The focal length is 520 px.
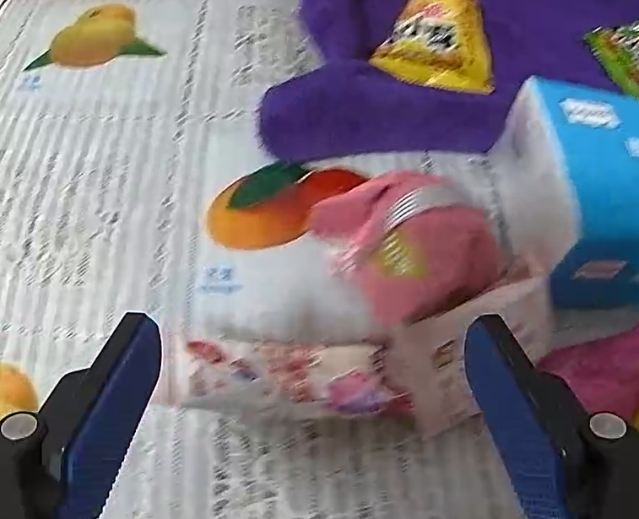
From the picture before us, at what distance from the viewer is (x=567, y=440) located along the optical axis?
0.073 metres

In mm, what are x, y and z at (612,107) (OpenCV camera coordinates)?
(135, -65, 203)

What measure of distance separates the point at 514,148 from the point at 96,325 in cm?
19.9

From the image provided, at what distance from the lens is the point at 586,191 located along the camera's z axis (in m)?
0.179

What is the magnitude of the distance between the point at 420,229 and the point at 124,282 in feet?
0.398

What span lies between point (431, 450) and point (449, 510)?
2.5 centimetres

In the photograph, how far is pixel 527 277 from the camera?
0.577ft

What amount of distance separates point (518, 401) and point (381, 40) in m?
0.259

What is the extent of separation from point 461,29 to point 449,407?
19.9 centimetres

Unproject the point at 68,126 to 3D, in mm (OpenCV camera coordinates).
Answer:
(-131, -66, 241)

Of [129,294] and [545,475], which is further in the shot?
[129,294]

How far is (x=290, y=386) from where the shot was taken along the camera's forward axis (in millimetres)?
159

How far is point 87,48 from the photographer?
0.272m

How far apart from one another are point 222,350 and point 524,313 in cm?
10.3

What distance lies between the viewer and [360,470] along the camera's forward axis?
0.580 feet

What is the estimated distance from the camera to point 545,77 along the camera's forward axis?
299mm

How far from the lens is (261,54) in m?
0.280

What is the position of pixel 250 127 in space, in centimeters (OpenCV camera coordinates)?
(-3.4, -6.5, 25.0)

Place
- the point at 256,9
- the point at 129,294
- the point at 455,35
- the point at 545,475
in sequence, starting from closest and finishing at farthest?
the point at 545,475 < the point at 129,294 < the point at 455,35 < the point at 256,9

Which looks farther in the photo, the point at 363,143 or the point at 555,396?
the point at 363,143

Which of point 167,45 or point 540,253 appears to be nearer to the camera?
point 540,253

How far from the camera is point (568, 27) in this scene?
33.3 centimetres

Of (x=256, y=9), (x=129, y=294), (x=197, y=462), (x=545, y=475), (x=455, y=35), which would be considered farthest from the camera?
(x=256, y=9)
